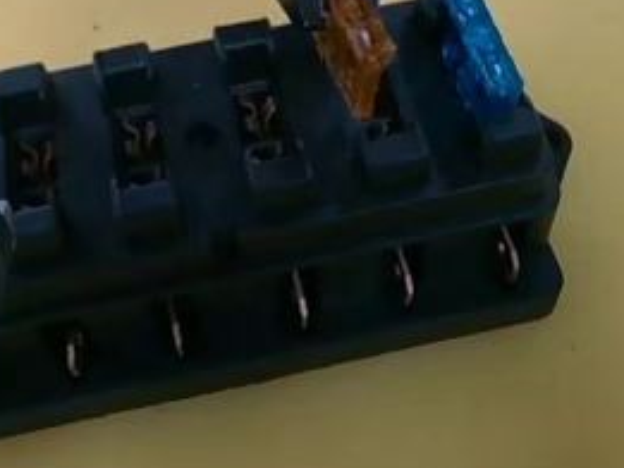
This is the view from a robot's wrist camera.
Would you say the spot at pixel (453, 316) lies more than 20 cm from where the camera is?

No

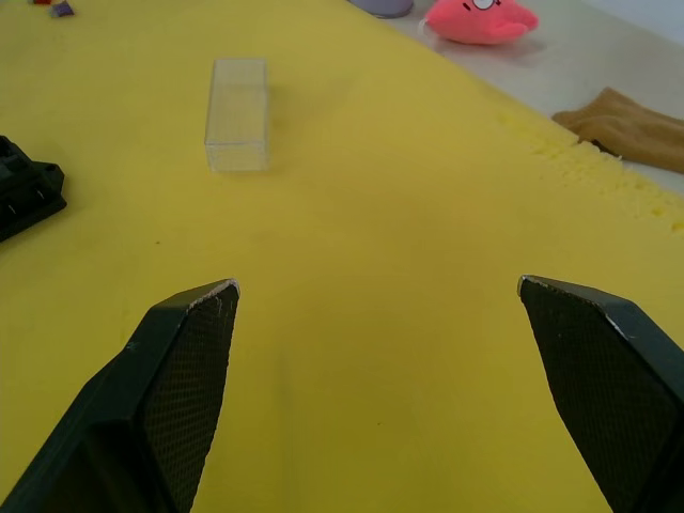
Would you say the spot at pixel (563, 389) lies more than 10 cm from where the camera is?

No

